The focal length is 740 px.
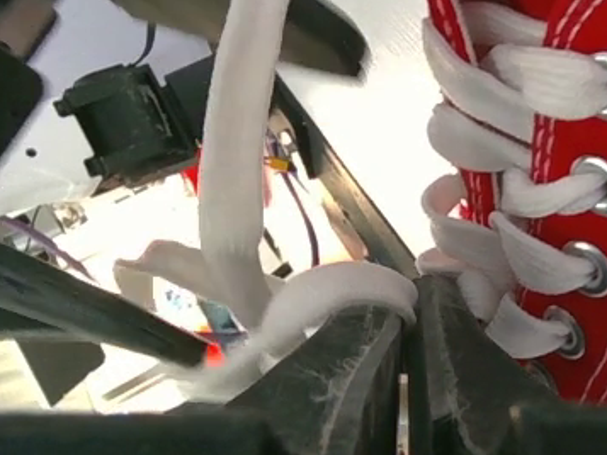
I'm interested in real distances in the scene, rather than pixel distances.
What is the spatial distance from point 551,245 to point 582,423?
8.9 centimetres

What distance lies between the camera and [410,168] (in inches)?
13.85

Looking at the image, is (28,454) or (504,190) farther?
(504,190)

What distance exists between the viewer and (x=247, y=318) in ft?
0.43

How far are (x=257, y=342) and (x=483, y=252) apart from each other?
0.148 feet

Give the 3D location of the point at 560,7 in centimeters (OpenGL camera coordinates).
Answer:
(3.5, 3.0, -9.5)

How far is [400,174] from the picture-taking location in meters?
0.37

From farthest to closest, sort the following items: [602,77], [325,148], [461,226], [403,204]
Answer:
[325,148] → [403,204] → [461,226] → [602,77]

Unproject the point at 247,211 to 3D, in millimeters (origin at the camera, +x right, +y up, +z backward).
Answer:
(-9, 3, -130)

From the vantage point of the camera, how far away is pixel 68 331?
0.13 metres

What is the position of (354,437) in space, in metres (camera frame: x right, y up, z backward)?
(0.005, -0.020, -0.071)

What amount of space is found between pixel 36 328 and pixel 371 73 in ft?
0.76

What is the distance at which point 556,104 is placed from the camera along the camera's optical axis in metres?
0.10

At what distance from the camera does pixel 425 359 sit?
9.8cm

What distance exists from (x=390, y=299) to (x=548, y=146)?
36 millimetres

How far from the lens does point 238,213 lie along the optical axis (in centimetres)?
13.0

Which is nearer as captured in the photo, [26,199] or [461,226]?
[461,226]

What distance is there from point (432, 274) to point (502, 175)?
0.073 feet

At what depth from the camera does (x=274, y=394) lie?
0.08m

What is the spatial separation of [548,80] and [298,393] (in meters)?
0.06

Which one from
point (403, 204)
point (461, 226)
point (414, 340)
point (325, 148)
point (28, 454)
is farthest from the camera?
point (325, 148)

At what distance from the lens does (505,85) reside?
11.1 centimetres

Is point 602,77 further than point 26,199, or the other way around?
point 26,199
